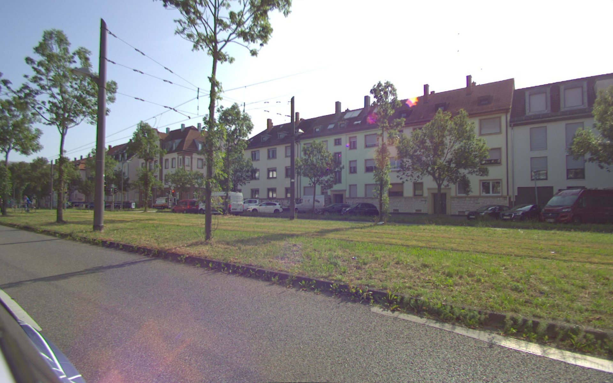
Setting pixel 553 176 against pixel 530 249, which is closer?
pixel 530 249

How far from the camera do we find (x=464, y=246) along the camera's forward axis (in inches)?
343

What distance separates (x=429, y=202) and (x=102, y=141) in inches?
1269

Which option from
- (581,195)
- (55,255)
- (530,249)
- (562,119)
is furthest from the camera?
(562,119)

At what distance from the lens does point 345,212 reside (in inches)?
1177

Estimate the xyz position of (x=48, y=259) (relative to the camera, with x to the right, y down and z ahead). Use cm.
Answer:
(-646, 171, 813)

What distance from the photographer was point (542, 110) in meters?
30.4

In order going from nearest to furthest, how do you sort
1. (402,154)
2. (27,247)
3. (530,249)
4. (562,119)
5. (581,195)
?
(530,249) → (27,247) → (581,195) → (402,154) → (562,119)

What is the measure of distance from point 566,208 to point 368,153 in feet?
75.4

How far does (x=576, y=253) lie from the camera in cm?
758

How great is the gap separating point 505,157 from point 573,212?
13.3 metres

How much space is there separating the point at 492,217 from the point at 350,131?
23.7 metres

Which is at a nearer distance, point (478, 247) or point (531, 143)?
point (478, 247)

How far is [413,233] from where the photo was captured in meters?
12.9

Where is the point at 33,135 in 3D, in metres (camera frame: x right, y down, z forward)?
(-21.05, -4.17, 25.00)

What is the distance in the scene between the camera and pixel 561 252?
761 cm

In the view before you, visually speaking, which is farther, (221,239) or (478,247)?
(221,239)

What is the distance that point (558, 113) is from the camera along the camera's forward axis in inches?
1147

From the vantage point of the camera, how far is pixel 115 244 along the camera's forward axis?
31.0 ft

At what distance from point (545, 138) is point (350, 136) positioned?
20812mm

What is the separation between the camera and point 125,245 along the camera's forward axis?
9329 mm

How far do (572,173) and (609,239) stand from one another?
2354 centimetres

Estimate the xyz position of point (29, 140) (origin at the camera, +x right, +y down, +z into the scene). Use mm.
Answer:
(-20488, -3646, 23951)
